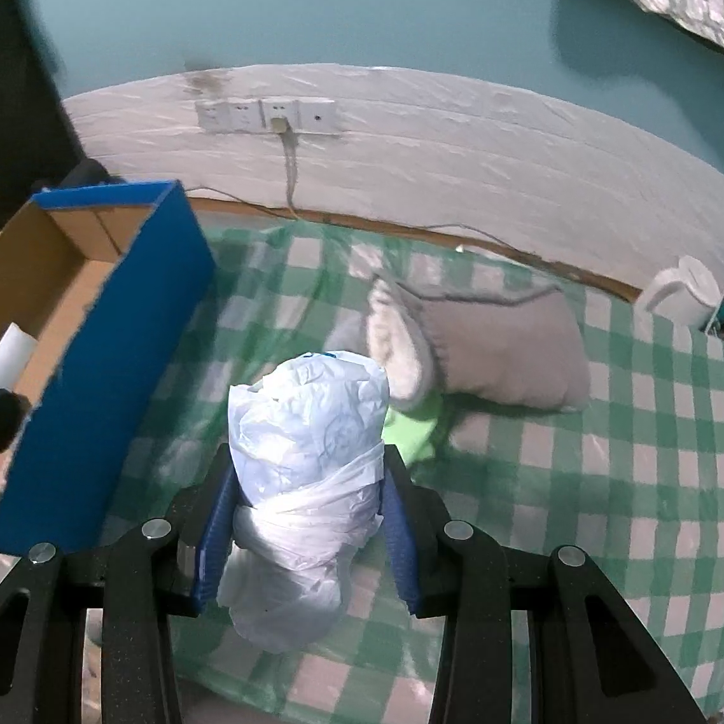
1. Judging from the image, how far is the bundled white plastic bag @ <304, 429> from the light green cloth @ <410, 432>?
It's about 18.0 cm.
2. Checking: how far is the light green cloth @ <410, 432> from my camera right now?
About 25.8 cm from the camera.
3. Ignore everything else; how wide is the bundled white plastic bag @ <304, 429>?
roughly 3.5 cm
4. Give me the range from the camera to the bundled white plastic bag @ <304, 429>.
That's 9.5 cm.
